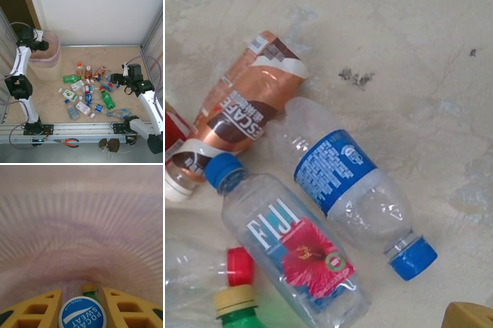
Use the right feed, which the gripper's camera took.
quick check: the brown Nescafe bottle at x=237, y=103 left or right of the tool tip left
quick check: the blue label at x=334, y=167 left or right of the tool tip right
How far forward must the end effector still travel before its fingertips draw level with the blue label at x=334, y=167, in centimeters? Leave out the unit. 17.1
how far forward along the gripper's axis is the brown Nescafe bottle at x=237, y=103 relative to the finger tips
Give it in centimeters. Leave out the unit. 22.4
